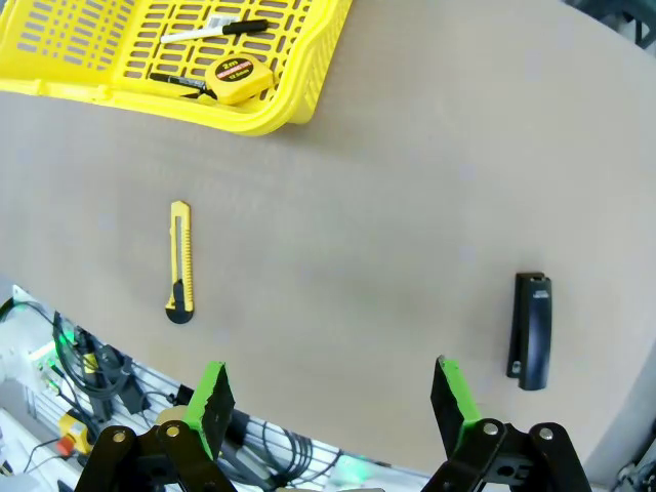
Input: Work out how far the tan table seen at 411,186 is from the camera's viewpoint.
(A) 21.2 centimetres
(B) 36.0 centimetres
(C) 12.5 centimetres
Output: (B)
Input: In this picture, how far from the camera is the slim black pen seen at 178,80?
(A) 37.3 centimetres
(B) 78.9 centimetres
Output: (A)
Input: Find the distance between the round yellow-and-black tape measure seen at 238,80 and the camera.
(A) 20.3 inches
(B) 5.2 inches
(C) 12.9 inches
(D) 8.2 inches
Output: (C)
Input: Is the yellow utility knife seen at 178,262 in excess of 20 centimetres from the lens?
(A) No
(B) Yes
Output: (B)
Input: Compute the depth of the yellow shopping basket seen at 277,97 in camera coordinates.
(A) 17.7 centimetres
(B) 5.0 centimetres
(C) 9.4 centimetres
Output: (A)
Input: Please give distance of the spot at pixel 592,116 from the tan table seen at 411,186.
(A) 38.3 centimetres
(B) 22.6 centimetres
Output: (B)
